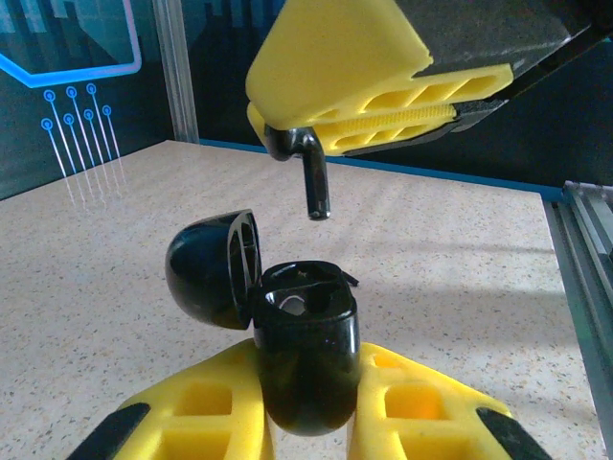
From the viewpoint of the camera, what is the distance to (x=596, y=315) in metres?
0.334

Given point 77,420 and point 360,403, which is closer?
point 360,403

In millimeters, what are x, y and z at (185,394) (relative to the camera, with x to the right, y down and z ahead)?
(-21, 29, 64)

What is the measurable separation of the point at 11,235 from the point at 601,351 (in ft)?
2.016

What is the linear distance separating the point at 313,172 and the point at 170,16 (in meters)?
0.763

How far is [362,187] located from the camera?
561 mm

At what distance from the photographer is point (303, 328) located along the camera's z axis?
0.201 feet

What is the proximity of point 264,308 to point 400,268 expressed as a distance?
327mm

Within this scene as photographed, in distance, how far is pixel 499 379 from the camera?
25.9cm

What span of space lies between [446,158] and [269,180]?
0.997 ft

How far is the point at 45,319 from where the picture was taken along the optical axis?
0.313 metres

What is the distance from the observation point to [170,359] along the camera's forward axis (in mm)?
276

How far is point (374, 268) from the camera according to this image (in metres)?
0.378

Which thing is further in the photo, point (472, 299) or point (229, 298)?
point (472, 299)

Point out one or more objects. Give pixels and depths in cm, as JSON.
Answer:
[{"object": "black earbud", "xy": [308, 172], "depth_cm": 9.8}, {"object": "black charging case", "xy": [302, 355], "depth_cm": 6.2}]

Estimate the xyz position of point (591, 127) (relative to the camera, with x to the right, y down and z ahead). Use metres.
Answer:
(0.411, -0.146, 0.531)

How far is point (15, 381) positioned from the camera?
0.259m

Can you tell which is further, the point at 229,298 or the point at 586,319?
the point at 586,319
